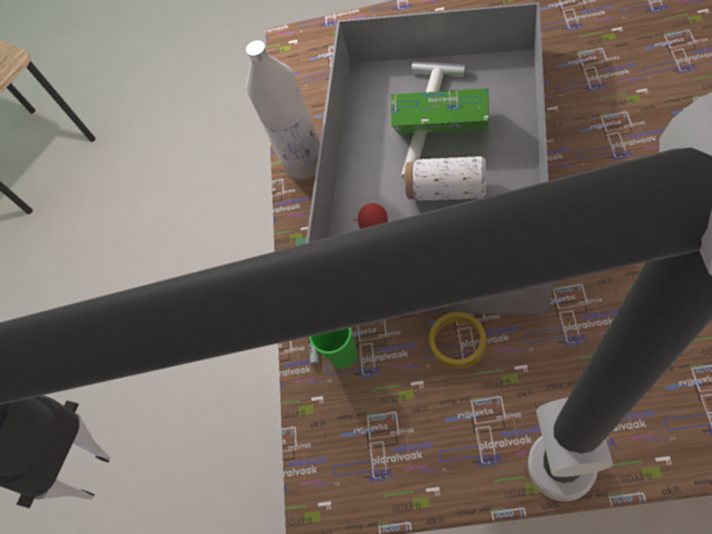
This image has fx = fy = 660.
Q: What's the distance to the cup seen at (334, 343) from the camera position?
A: 1.140 meters
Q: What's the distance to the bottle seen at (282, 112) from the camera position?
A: 1.163 meters
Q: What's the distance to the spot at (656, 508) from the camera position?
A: 1.682 meters
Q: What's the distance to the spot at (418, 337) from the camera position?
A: 1.129 meters
